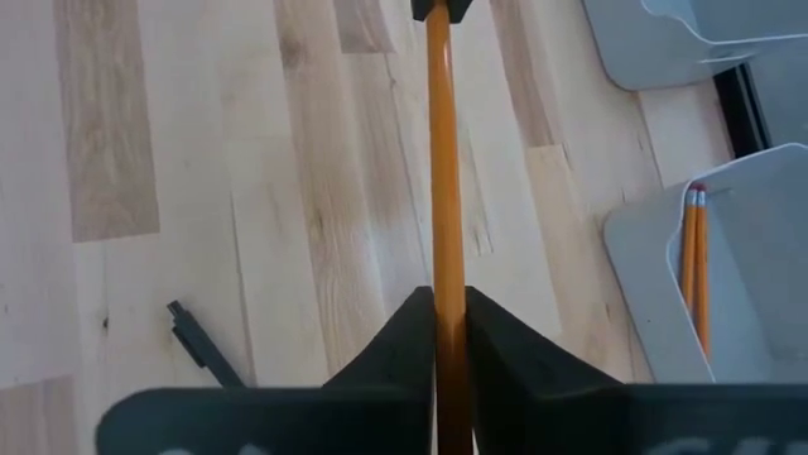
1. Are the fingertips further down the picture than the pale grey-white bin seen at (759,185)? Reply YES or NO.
YES
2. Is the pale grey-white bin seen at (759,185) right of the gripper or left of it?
Right
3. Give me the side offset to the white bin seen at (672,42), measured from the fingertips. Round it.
Right: 18 centimetres
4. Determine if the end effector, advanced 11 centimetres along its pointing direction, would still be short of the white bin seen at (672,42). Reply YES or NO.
YES
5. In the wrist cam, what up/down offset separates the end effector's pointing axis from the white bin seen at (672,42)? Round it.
Up: 8 centimetres
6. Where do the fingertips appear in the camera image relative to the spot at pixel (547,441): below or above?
Above
